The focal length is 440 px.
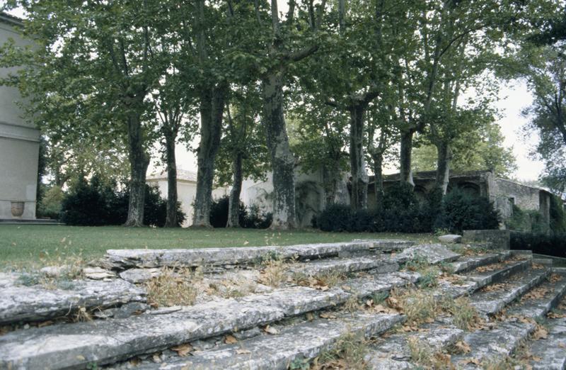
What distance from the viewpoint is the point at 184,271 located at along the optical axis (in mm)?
4227

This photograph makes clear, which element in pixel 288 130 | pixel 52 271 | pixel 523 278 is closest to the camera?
pixel 52 271

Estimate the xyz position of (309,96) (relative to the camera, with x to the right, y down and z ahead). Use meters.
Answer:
(1.38, -4.61, 22.88)

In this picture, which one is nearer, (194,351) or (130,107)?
(194,351)

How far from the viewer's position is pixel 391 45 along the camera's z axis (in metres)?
14.6

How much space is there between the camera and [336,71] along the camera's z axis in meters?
15.3

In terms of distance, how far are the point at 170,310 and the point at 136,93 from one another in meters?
14.6

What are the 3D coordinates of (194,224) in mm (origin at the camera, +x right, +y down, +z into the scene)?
(-3612, 1610, 18062)

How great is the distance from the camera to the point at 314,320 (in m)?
4.14

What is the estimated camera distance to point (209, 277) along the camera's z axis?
14.7 ft

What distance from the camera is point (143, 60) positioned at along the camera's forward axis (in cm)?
1689

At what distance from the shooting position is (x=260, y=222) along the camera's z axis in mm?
25891

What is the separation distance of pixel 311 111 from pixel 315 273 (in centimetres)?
1976

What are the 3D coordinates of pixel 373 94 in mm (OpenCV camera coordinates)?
(3702, -3674, 17938)

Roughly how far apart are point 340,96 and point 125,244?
1238 cm

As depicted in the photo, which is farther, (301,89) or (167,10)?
(301,89)

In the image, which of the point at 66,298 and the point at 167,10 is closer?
the point at 66,298

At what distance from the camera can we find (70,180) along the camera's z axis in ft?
124

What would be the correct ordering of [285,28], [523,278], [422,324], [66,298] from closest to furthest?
[66,298] < [422,324] < [523,278] < [285,28]

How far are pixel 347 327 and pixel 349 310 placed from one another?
2.58ft

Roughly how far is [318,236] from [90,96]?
1090 centimetres

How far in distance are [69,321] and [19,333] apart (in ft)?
1.18

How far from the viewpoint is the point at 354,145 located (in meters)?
19.9
